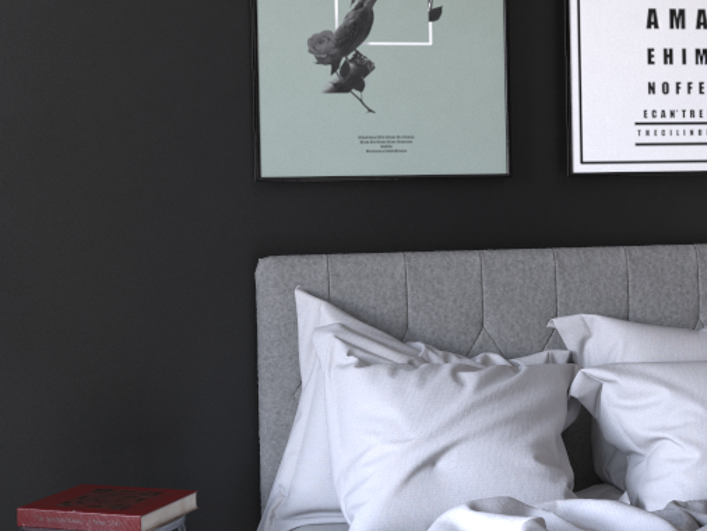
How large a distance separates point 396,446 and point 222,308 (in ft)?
2.88

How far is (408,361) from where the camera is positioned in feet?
11.2

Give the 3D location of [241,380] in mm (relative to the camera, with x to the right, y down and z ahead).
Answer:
(-337, 346, 3768)

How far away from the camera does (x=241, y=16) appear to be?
3.72 metres

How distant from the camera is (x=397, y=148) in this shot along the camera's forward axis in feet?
12.3

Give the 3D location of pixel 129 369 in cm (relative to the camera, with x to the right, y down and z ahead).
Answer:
(-66, 31, 372)

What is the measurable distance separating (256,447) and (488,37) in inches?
56.7

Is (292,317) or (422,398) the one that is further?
(292,317)

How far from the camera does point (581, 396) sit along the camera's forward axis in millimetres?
3381

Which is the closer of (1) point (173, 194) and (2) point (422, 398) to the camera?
(2) point (422, 398)

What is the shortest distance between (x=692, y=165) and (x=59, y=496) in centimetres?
215

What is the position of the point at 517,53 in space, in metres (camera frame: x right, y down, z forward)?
(0.52, -0.66, 3.85)

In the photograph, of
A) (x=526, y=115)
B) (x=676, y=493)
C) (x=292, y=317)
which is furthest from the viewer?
(x=526, y=115)

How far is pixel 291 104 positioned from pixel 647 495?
5.00ft

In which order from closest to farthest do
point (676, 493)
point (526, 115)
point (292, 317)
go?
point (676, 493), point (292, 317), point (526, 115)

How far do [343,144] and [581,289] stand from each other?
0.85 metres

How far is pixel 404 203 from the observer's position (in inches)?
150

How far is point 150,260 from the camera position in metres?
3.72

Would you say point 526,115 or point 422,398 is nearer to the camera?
point 422,398

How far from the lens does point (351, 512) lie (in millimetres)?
3084

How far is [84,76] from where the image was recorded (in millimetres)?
3669

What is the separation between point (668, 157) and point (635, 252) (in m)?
0.35

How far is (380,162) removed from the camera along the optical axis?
3.75 meters
